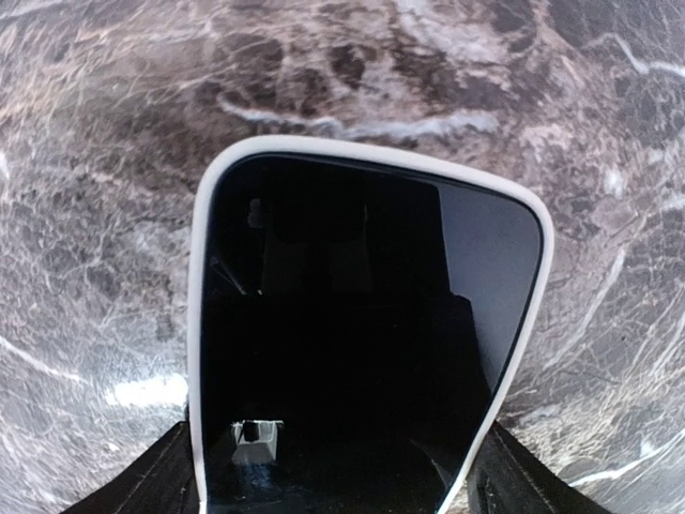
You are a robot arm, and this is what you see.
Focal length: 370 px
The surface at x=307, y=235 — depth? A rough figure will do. 76 millimeters
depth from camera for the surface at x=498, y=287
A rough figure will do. 80 millimeters
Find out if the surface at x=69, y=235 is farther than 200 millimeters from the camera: No
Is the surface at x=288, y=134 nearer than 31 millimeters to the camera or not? No
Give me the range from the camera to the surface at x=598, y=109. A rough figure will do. 71 millimeters
